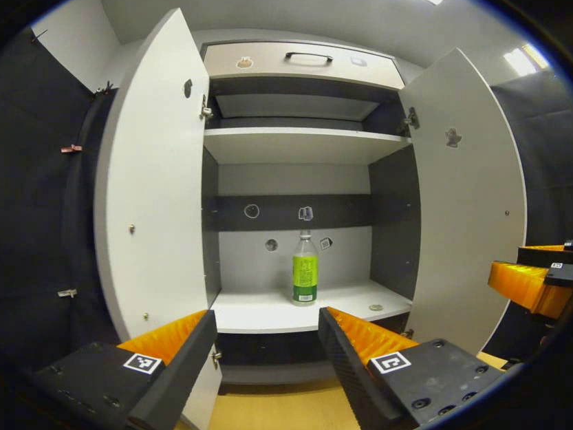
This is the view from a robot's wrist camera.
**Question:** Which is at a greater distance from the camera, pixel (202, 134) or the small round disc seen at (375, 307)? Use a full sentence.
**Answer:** Looking at pixel (202, 134) and the small round disc seen at (375, 307), the one further back is the small round disc seen at (375, 307).

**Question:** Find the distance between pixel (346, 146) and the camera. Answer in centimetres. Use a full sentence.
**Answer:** Pixel (346, 146) is at a depth of 51.3 cm.

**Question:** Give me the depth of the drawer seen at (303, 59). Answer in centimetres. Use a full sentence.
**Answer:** Relative to the camera, the drawer seen at (303, 59) sits at a depth of 40.3 cm.

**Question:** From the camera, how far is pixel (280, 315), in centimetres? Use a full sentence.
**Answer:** Pixel (280, 315) has a depth from the camera of 46.1 cm.

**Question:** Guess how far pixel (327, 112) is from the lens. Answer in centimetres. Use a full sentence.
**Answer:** From the viewpoint of this photo, pixel (327, 112) is 62.3 cm away.

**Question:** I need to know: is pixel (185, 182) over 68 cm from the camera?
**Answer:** Nope.

